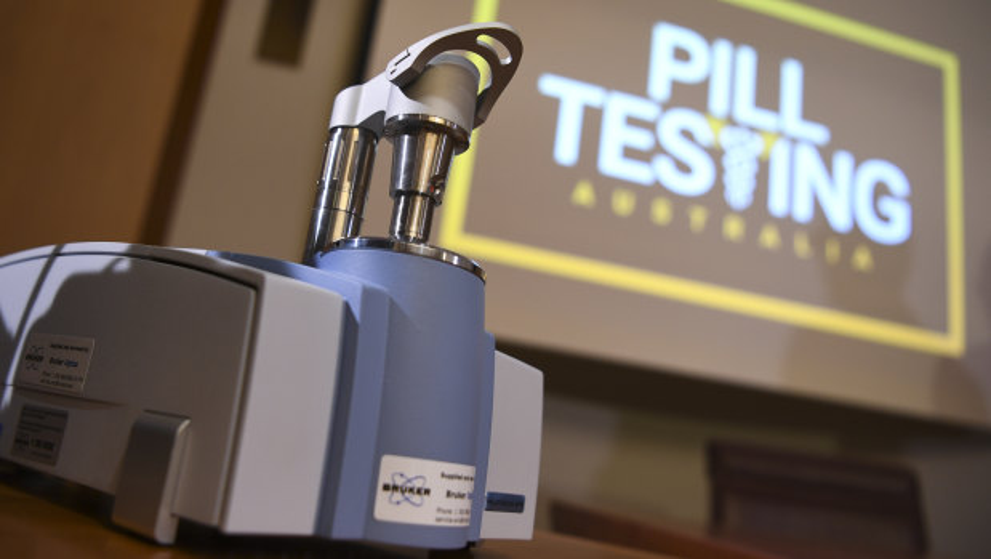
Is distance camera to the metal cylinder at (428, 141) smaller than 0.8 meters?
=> yes
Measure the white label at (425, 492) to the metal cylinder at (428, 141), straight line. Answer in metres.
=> 0.182
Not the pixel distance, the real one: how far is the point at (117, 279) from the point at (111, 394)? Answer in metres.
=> 0.059
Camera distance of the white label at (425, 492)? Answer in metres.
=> 0.538
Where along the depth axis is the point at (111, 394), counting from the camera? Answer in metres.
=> 0.556
